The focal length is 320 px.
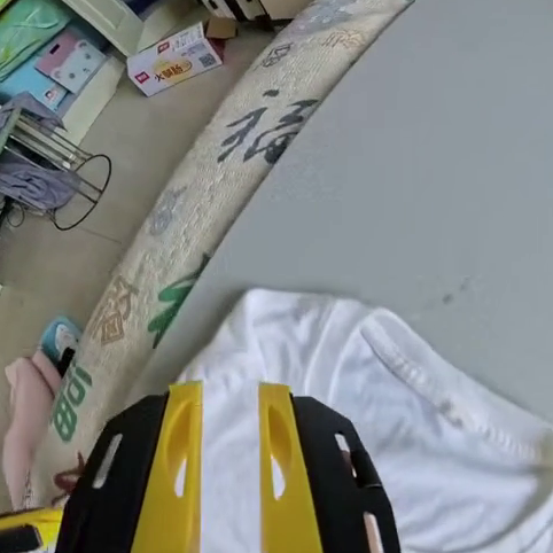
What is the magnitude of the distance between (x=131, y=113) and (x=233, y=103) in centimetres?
134.0

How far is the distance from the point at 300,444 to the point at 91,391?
324 millimetres

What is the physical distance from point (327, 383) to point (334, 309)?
5.2cm

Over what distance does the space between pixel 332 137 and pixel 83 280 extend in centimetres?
113.1

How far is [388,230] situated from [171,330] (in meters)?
0.204

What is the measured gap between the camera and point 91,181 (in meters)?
1.335

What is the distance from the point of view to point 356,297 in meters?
0.235

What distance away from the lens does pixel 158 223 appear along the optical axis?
37.8 centimetres

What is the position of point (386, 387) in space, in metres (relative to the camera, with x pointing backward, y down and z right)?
(-0.202, 0.069, 0.075)

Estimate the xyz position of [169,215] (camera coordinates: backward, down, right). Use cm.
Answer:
(-37.4, -7.7, -12.2)

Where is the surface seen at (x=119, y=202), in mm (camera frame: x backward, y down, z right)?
(-1189, -321, -588)

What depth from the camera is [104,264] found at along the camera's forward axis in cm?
109.1

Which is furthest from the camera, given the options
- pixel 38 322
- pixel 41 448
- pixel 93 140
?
pixel 93 140

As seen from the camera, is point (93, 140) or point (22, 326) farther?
point (93, 140)

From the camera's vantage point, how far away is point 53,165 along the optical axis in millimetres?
1355

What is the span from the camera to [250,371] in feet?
0.771

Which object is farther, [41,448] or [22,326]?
[22,326]

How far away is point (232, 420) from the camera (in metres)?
0.225

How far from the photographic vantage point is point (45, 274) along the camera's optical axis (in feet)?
4.103

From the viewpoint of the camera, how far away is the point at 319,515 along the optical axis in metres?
0.058

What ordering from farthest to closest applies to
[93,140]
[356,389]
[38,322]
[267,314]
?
1. [93,140]
2. [38,322]
3. [267,314]
4. [356,389]

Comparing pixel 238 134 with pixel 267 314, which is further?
pixel 238 134

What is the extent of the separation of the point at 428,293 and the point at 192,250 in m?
0.224
